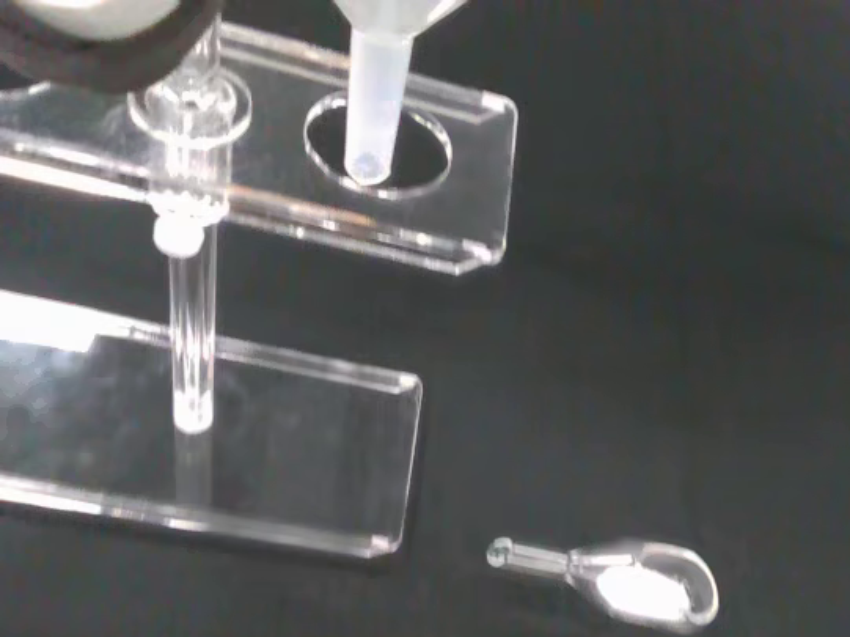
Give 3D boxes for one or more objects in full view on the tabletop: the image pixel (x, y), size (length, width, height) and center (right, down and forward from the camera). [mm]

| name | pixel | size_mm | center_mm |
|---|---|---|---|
| clear glass dropper bulb | [660, 585] | [106, 30, 21] | [81, 116, 421] |

